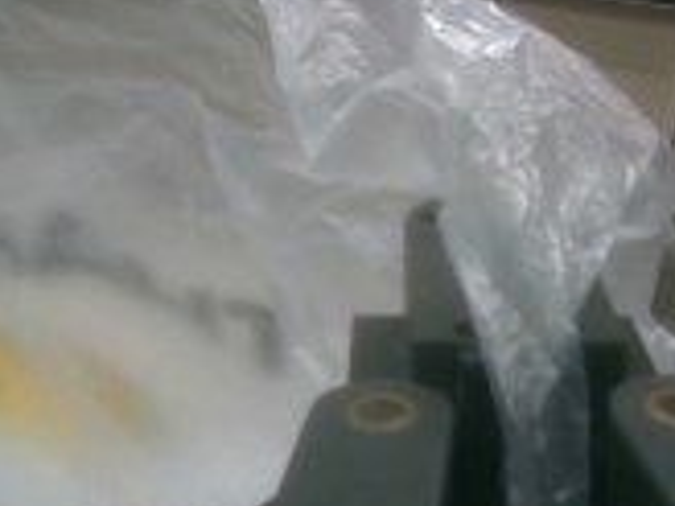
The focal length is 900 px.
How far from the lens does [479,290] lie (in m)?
0.092

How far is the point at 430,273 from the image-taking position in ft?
0.310

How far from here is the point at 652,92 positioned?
1.578 m

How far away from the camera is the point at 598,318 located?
85 mm

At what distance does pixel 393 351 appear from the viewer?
88 millimetres

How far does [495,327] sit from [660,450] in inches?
0.95

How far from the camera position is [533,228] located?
0.095 meters

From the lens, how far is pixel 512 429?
0.081 m

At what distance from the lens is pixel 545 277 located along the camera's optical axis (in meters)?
0.091

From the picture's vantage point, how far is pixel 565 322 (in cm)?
8.6

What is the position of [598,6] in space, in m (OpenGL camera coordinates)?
(0.466, 0.440, -1.541)

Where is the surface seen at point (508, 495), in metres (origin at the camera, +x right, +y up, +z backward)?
(0.015, -0.022, -0.080)

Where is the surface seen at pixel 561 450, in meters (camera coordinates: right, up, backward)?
(0.020, -0.018, -0.079)
